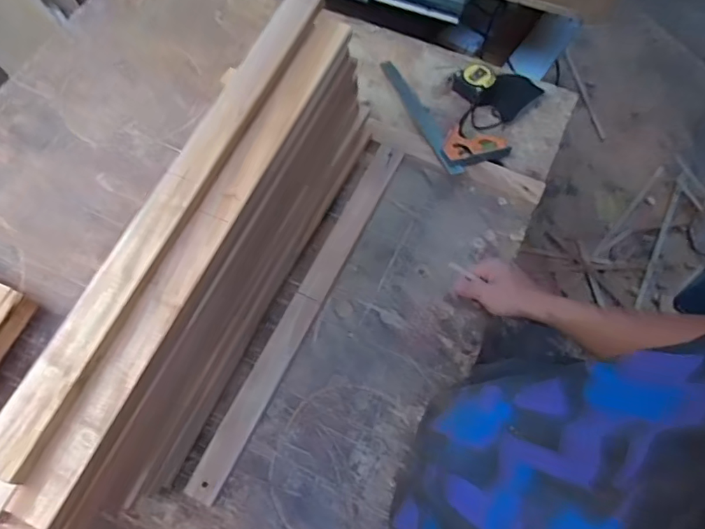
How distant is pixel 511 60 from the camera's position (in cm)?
149.2

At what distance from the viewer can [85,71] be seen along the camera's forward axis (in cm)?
97.9

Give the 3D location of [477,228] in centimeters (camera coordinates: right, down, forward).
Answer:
(20.3, -5.9, 82.0)

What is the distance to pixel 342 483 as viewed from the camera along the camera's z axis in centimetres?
66.0

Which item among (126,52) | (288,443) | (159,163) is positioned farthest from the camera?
(126,52)

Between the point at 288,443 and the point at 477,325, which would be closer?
the point at 288,443

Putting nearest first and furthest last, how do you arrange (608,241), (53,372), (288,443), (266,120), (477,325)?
(53,372), (266,120), (288,443), (477,325), (608,241)

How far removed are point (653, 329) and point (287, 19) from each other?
538mm

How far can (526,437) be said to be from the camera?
0.38m

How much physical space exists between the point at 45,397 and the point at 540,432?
398mm

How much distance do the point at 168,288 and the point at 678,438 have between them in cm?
41.8

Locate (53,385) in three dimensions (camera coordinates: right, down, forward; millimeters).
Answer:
(-252, 102, 424)

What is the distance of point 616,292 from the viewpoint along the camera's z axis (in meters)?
1.84

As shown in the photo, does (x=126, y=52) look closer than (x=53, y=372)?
No

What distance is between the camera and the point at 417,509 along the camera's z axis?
1.535 ft

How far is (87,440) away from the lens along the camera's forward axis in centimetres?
42.2

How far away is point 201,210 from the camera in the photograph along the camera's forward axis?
1.672 feet

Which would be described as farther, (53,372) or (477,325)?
(477,325)

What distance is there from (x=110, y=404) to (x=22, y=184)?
609mm

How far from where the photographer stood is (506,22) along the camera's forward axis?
1382 millimetres

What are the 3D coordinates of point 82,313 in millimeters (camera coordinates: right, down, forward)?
(-240, 43, 447)

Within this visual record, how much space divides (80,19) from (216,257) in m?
0.81

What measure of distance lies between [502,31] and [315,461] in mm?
1259
